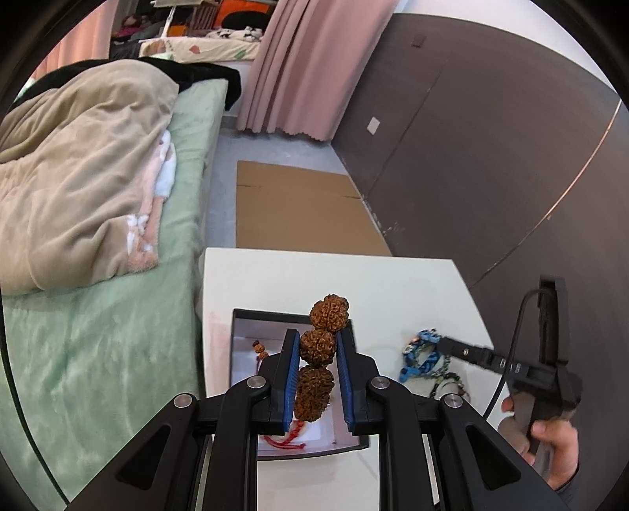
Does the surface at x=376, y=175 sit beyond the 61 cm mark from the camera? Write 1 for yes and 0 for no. 1
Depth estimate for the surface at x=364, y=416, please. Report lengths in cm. I'd say 6.5 cm.
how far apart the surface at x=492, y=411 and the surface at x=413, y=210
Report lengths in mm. Roughly 884 mm in a straight line.
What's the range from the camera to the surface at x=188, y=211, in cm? It's about 31.6 cm away.
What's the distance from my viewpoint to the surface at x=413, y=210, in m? Roughly 0.978 m.
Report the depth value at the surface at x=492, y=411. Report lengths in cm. Depth: 26.0 cm.
